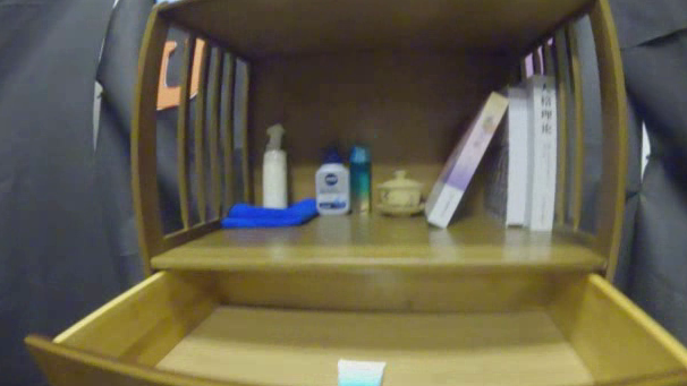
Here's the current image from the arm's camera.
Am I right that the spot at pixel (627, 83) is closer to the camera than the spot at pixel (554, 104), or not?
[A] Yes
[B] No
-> [B]
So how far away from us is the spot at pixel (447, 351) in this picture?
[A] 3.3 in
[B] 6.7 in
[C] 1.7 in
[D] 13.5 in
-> [D]
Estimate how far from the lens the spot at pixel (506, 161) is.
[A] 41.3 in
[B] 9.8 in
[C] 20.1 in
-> [C]
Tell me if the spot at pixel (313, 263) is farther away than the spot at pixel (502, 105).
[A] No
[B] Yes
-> [A]
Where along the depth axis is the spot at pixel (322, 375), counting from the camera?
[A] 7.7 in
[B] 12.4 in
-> [B]
